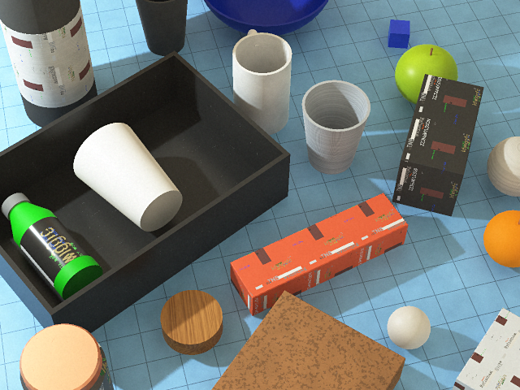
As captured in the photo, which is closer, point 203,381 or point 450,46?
point 203,381

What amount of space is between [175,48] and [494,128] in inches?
15.80

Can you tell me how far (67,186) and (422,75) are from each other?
1.392 ft

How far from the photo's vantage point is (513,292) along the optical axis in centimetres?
100.4

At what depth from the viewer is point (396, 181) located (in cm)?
104.0

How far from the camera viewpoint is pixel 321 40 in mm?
1221

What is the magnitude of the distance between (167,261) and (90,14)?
0.42m

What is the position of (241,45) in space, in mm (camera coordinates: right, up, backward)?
(-21, 169, -1079)

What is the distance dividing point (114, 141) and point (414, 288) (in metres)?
0.35

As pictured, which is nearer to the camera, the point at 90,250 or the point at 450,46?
the point at 90,250

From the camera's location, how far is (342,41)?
1.22 metres

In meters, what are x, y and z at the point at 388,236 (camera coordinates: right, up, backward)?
(0.135, -0.043, -1.004)

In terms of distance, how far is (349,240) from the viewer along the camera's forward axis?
0.99 metres

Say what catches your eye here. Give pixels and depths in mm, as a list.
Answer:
- cup (334, 114): 1091 mm

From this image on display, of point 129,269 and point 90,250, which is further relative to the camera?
point 90,250

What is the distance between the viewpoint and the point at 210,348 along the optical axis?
961mm

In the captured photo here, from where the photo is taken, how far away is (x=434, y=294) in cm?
100.1

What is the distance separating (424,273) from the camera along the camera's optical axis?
3.333 ft
